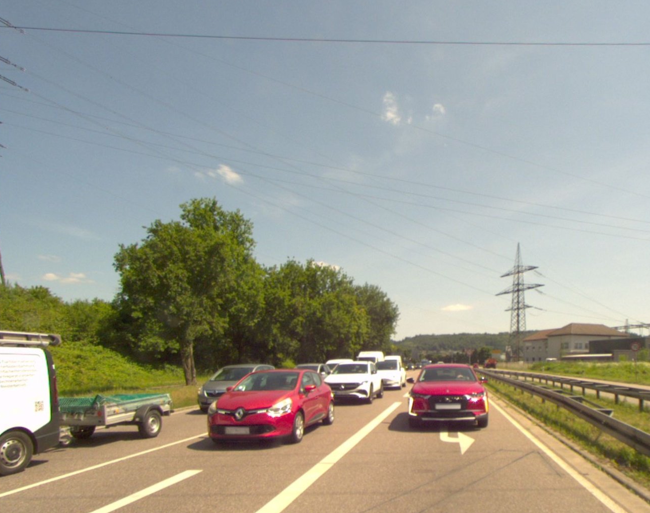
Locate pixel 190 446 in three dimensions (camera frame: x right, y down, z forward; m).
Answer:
(-2.79, 3.96, 9.51)

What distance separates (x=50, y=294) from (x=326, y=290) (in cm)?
2097

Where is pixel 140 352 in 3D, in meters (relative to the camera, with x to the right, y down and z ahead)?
(-12.45, 6.77, 33.41)

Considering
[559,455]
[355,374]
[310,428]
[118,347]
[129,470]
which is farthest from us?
[118,347]

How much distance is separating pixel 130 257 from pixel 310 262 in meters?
23.8

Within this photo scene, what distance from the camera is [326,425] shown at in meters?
10.7

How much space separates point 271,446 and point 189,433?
4.34 meters

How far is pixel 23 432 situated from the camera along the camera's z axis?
7267 millimetres

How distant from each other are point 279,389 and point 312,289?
32.7 metres

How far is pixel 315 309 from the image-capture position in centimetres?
3787

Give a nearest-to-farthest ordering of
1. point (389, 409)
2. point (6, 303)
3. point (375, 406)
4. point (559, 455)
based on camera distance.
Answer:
point (559, 455) → point (389, 409) → point (375, 406) → point (6, 303)

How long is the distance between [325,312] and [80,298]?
17453mm

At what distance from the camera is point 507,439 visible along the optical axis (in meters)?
8.53

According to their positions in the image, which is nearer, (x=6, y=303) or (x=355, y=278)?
(x=6, y=303)

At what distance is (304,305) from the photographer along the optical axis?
3697 cm

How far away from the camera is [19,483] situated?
701cm

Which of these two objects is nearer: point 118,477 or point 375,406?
point 118,477

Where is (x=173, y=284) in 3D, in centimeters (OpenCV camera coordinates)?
(-630, 136, 2130)

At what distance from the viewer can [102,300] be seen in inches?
1641

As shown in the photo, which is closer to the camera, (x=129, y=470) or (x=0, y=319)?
(x=129, y=470)

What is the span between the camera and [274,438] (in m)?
7.89

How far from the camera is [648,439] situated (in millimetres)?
7342

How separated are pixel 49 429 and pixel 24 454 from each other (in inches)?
21.2
